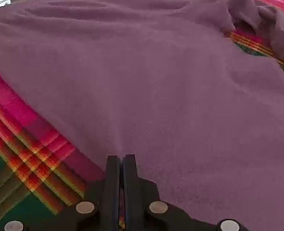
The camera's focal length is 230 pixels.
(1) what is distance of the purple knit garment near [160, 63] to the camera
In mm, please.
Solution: The camera is 222 millimetres from the purple knit garment near [160, 63].
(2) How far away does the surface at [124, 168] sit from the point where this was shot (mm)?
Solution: The camera is 108 millimetres from the surface at [124, 168].
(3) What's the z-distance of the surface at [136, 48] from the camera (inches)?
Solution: That's 9.3 inches.
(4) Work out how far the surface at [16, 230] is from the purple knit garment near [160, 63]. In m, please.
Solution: About 0.194 metres, straight-line.
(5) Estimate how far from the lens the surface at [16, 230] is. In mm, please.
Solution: That's 61 millimetres.
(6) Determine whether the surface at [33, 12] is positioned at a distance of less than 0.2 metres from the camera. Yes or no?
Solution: no
